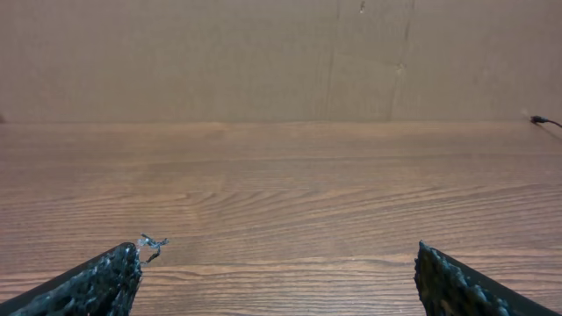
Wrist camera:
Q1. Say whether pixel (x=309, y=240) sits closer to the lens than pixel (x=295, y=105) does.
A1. yes

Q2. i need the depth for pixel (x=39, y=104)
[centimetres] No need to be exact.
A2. approximately 58 centimetres

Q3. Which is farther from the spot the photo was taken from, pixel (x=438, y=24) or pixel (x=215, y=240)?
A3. pixel (x=438, y=24)

